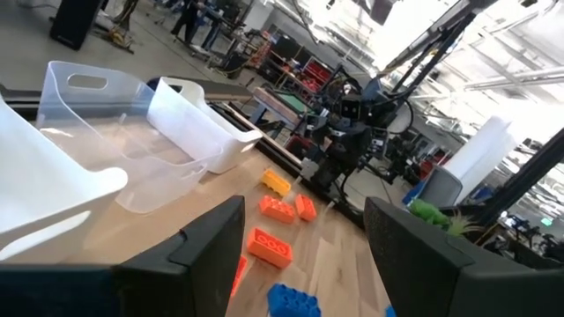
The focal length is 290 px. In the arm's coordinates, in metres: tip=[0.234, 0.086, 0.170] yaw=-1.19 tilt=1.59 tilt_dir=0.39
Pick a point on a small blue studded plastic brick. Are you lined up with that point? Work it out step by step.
Small blue studded plastic brick: at (291, 303)
Going straight down, the gripper lands: below the picture
Gap right in the picture: about 0.112 m
Gap up in the picture: about 0.157 m
Picture right, in the arm's axes = (cos(yaw), sin(yaw)) = (cos(-1.19), sin(-1.19)) = (0.372, -0.928)
Picture up, in the arm's axes = (-sin(yaw), cos(yaw)) = (0.928, 0.372)
Move = gap right * picture right + gap up * picture up = 0.112 * (0.372, -0.928) + 0.157 * (0.928, 0.372) = (0.187, -0.046) m
Target = tip + move = (0.234, 0.086) + (0.187, -0.046) = (0.421, 0.040) m
Distance to move = sqrt(0.187^2 + (-0.046)^2) = 0.193 m
Lined up (within 0.02 m)? 0.193 >= 0.02, so no
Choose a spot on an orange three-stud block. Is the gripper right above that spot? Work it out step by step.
Orange three-stud block: at (267, 247)
Going straight down, the gripper lands: below the picture
Gap right in the picture: about 0.074 m
Gap up in the picture: about 0.228 m
Picture right, in the arm's axes = (cos(yaw), sin(yaw)) = (cos(-1.19), sin(-1.19)) = (0.372, -0.928)
Picture up, in the arm's axes = (-sin(yaw), cos(yaw)) = (0.928, 0.372)
Move = gap right * picture right + gap up * picture up = 0.074 * (0.372, -0.928) + 0.228 * (0.928, 0.372) = (0.239, 0.016) m
Target = tip + move = (0.234, 0.086) + (0.239, 0.016) = (0.473, 0.102) m
Distance to move = sqrt(0.239^2 + 0.016^2) = 0.240 m
Lined up (within 0.02 m)? 0.240 >= 0.02, so no
